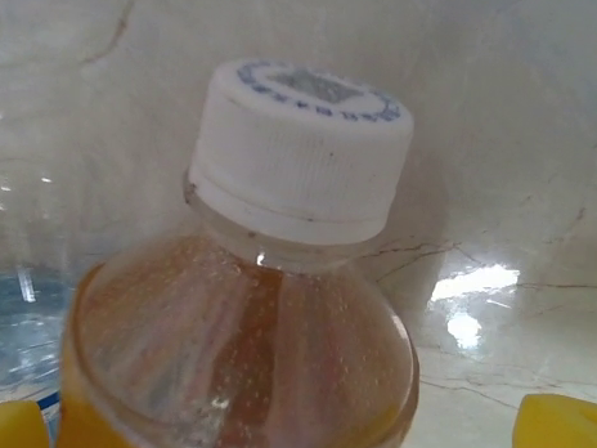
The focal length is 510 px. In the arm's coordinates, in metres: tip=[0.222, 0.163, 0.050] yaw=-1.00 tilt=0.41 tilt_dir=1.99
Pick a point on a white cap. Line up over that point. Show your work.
White cap: at (299, 156)
Spot straight below the gripper: (337, 319)
Gap right in the image ≈ 0.006 m (measured parallel to the ground, though from here the point appears left of the landing spot)
Gap up in the image ≈ 0.051 m
Image right, in the arm's axes = (cos(yaw), sin(yaw)) = (cos(-1.00), sin(-1.00)) = (0.540, -0.841)
Image up, in the arm's axes = (-sin(yaw), cos(yaw)) = (0.841, 0.540)
Move = gap right × image right + gap up × image up = 0.006 × (0.540, -0.841) + 0.051 × (0.841, 0.540) = (0.046, 0.022) m
New position = tip + move = (0.222, 0.163) + (0.046, 0.022) = (0.268, 0.185) m
Distance to move = √(0.046² + 0.022²) = 0.051 m
Lined up already (within 0.02 m)? 0.051 ≥ 0.02, so no
